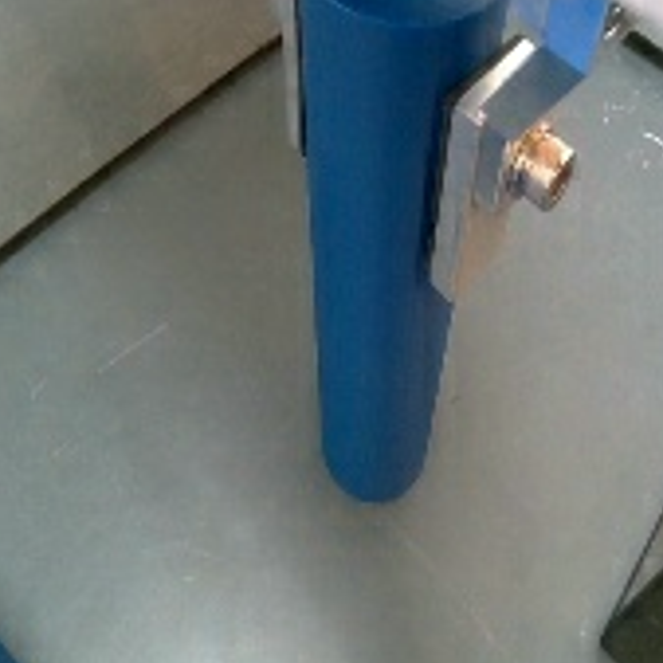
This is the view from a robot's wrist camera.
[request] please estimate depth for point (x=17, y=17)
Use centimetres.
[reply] approx. 26.1 cm
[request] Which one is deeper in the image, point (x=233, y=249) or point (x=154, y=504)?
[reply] point (x=233, y=249)
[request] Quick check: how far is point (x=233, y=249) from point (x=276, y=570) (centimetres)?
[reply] approx. 11.0 cm
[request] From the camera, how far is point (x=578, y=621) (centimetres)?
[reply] approx. 20.3 cm
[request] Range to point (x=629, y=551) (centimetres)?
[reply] approx. 21.3 cm
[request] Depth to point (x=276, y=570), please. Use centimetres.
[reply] approx. 21.2 cm
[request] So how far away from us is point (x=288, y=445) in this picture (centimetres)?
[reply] approx. 23.2 cm
